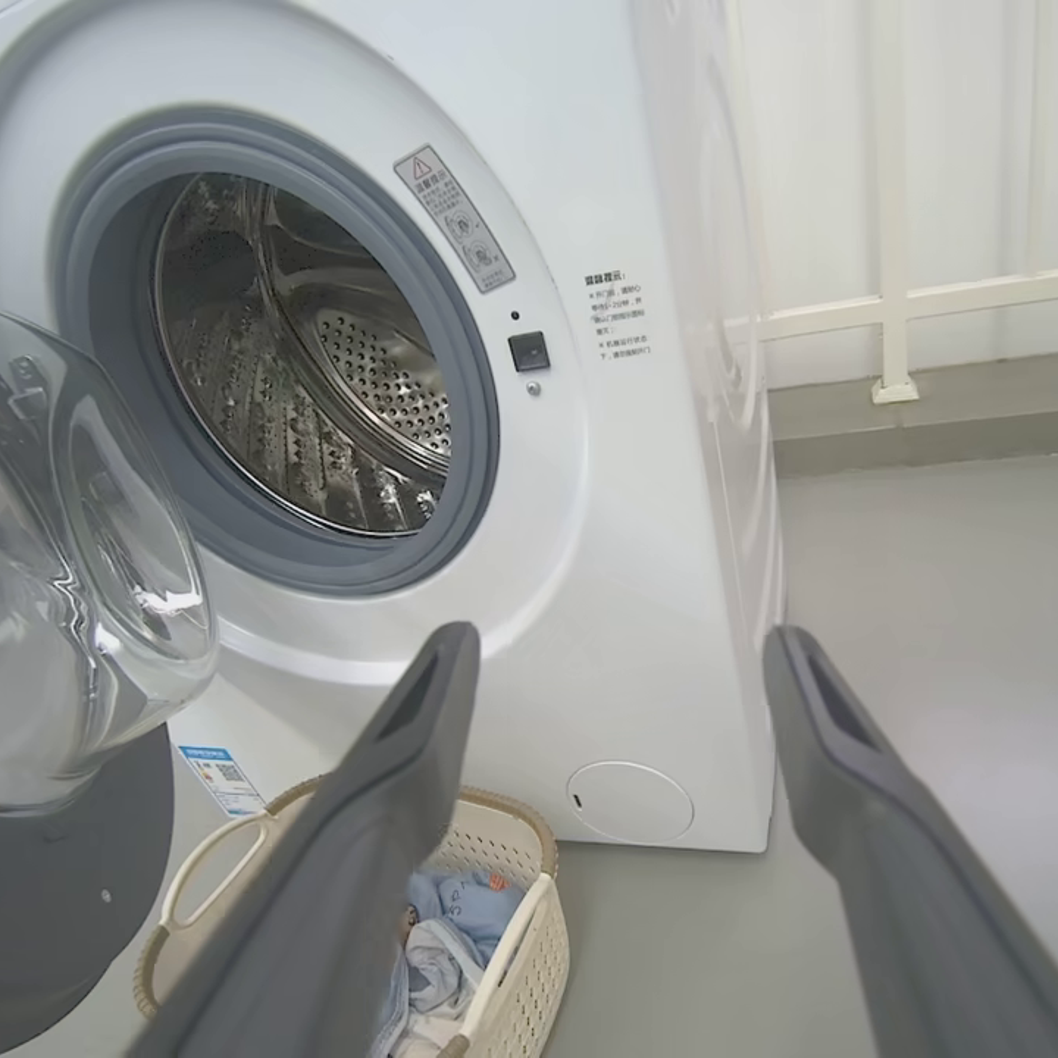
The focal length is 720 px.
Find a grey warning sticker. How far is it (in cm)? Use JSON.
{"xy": [428, 178], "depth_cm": 38.6}
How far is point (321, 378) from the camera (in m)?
0.823
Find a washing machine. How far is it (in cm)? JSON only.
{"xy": [369, 215], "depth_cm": 40.3}
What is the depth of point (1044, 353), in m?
1.223
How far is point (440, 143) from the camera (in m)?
0.376
